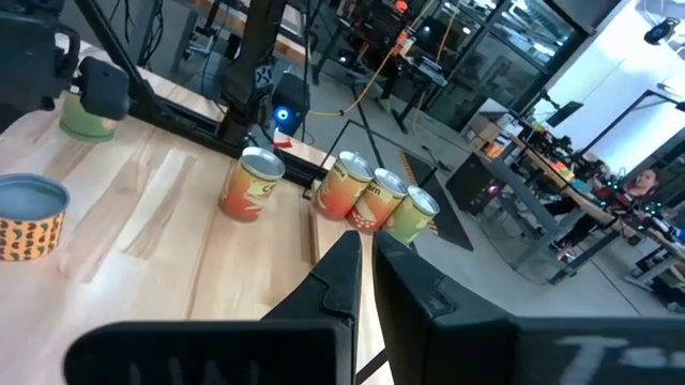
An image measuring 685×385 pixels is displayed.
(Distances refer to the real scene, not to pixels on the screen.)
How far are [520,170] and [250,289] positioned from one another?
372.5 cm

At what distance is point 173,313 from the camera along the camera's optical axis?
0.373 meters

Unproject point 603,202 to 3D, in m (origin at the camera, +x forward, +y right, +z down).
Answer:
(2.832, 2.135, 0.095)

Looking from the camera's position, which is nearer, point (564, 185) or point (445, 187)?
point (564, 185)

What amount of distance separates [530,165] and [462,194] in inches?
29.90

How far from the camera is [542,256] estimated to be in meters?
3.147

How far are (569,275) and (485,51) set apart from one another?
295.3cm

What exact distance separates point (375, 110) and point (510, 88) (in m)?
1.968

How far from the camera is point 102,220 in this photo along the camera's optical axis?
0.412 metres

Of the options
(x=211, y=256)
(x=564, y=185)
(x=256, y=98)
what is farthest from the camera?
(x=564, y=185)

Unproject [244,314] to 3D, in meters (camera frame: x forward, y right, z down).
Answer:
(0.418, -0.115, 0.148)

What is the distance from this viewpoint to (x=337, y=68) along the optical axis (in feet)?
14.609

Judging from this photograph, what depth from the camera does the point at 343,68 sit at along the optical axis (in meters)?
4.428

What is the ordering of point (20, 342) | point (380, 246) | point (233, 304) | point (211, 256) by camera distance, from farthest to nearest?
point (211, 256) → point (233, 304) → point (20, 342) → point (380, 246)

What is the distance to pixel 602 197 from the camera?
2876 millimetres

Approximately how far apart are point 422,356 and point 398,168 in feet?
10.887

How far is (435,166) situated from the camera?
392.8 cm

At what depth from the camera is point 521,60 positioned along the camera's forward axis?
4.628 m

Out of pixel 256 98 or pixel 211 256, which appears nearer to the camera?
pixel 211 256

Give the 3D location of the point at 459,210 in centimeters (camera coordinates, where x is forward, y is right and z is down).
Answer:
(337.1, 113.8, 18.3)

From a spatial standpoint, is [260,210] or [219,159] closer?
[260,210]

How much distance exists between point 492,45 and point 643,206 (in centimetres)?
268.1

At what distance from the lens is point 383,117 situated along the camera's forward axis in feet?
14.349
